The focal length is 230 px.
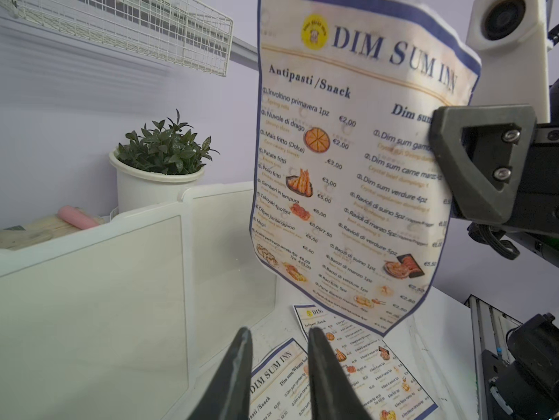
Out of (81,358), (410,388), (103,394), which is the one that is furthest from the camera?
(410,388)

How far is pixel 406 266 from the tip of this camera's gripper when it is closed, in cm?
8.3

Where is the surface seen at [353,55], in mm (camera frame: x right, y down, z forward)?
(34, -67, 107)

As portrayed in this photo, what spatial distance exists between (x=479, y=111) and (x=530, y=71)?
73 mm

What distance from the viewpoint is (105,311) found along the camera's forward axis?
6.65 inches

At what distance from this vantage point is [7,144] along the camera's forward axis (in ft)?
1.242

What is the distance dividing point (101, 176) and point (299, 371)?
51.4cm

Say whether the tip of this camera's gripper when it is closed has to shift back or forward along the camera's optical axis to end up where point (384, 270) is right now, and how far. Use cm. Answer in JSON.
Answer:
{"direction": "forward", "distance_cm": 4.5}

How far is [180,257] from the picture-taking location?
218 millimetres

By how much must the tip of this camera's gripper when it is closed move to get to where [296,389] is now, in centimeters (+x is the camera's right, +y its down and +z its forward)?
(2.1, 17.1, 21.6)

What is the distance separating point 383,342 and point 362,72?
0.441 m

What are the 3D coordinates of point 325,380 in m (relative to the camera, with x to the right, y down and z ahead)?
(0.013, 0.046, 0.068)

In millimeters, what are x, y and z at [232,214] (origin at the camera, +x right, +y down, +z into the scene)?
(-54, 4, 274)

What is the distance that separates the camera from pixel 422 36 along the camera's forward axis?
0.097 metres

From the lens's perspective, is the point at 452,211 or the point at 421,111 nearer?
the point at 421,111

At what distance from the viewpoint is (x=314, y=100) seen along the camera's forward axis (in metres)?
0.125

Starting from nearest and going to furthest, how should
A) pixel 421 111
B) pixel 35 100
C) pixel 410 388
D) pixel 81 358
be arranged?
pixel 421 111, pixel 81 358, pixel 410 388, pixel 35 100

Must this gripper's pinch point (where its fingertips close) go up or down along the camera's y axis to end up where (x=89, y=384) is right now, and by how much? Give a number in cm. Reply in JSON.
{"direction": "down", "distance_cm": 6.7}

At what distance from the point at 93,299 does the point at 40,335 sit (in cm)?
2.8

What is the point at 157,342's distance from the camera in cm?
21.7

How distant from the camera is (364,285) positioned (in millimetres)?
153

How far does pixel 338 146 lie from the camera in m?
0.127

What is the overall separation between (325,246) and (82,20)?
1.673ft

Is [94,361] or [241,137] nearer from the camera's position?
[94,361]

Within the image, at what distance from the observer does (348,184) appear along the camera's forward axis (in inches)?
5.20

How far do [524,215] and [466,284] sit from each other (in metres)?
0.657

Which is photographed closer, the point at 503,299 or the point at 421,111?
the point at 421,111
